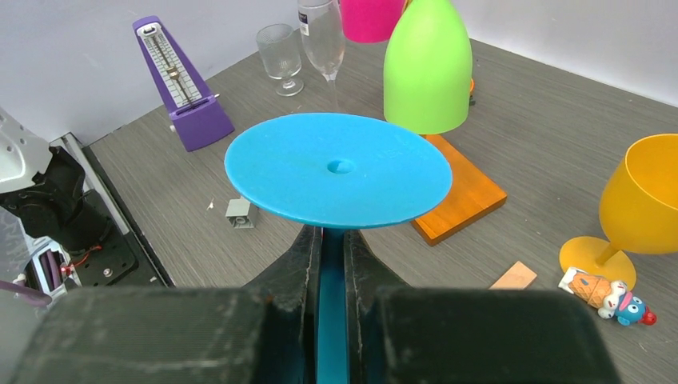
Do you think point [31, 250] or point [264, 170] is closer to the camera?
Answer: point [264, 170]
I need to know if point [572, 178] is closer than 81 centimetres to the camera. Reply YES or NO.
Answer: YES
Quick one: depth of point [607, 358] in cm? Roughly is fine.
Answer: 3
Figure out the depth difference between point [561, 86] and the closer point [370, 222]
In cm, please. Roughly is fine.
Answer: 49
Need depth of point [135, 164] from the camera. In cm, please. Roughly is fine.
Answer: 61
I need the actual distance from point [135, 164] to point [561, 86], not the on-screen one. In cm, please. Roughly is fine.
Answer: 75
